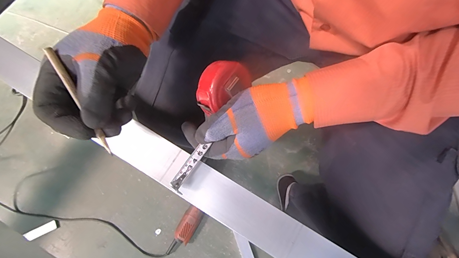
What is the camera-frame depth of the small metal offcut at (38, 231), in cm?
88.5
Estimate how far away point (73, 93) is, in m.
0.22
